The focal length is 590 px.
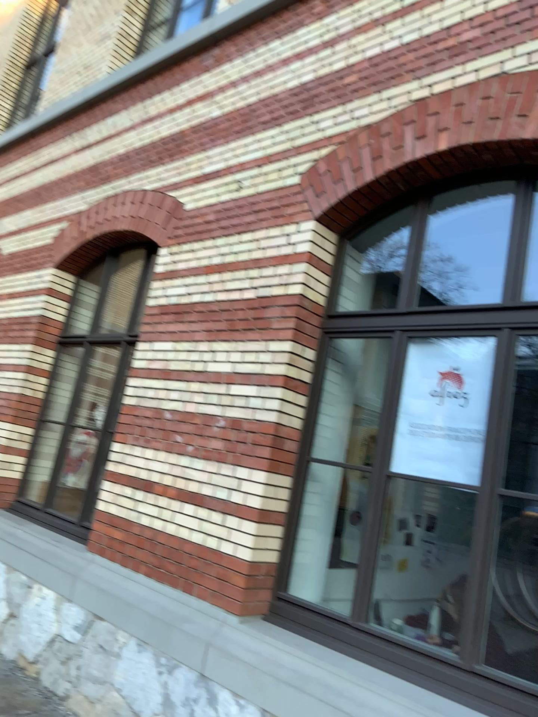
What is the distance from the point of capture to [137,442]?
407cm

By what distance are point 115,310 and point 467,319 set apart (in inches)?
116

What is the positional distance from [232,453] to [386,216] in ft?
5.90

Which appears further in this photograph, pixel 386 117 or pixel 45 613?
pixel 45 613

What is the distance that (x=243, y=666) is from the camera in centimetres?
293

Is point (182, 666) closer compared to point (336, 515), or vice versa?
point (182, 666)

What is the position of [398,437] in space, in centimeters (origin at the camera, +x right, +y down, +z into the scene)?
(70, 46, 319)

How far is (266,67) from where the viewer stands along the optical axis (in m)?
4.31

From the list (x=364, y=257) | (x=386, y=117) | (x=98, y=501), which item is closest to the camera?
(x=386, y=117)

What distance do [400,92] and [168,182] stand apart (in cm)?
202

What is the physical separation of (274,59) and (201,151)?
2.76 feet

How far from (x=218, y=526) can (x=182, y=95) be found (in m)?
3.48

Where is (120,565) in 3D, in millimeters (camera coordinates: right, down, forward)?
(-948, 1382, 3822)

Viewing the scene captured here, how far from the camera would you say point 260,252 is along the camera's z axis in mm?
3801

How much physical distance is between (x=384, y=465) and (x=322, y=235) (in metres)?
1.48

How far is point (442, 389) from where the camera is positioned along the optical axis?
10.1ft

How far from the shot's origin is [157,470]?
3.85 metres

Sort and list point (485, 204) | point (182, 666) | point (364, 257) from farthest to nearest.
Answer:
point (364, 257) → point (485, 204) → point (182, 666)

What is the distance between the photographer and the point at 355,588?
3.03 meters

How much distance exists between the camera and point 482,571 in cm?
270

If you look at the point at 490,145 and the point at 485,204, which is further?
the point at 485,204

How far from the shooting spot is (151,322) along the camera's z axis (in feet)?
14.3

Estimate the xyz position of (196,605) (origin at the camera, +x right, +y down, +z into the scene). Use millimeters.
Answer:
(-405, 1434, 3352)
